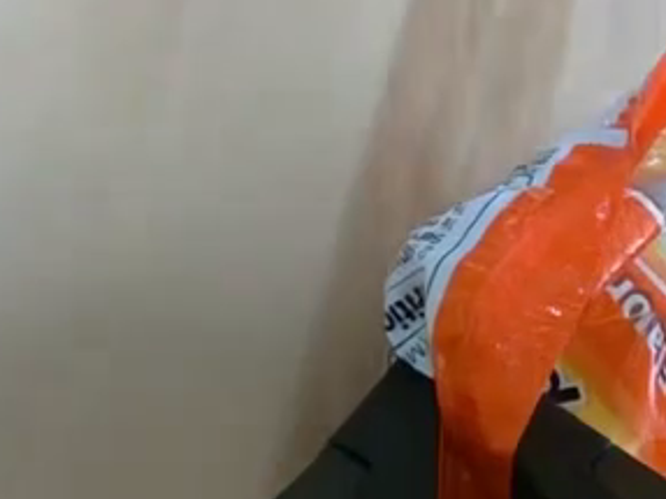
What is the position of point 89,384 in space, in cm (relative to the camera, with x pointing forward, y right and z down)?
(12.7, -4.0, 2.3)

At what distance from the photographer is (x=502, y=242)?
0.307 feet

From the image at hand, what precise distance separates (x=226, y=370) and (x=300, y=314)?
0.019 metres

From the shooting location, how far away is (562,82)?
195 mm

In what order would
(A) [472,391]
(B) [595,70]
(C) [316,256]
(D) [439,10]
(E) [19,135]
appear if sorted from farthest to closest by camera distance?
(B) [595,70]
(D) [439,10]
(C) [316,256]
(E) [19,135]
(A) [472,391]

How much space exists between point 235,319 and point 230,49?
5.2cm

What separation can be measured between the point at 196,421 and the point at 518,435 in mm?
75

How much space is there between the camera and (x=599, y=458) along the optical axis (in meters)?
0.070

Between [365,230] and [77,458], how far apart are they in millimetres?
70

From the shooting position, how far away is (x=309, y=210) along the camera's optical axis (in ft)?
0.501

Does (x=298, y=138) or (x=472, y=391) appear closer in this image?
(x=472, y=391)

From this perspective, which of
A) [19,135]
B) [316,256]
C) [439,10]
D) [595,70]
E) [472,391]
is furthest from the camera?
[595,70]

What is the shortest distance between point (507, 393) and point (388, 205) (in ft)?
0.276

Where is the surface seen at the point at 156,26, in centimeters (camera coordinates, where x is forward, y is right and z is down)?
(14.0, -3.2, -4.1)

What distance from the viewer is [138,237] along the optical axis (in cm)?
13.4

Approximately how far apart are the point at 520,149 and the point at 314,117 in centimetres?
5.9

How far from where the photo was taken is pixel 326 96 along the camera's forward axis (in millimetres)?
157

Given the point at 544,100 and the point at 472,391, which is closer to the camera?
the point at 472,391

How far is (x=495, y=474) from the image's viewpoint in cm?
7.7

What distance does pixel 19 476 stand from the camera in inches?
4.76

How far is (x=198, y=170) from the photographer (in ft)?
0.463

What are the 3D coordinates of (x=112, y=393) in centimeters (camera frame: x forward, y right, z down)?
(12.9, -3.7, 2.4)
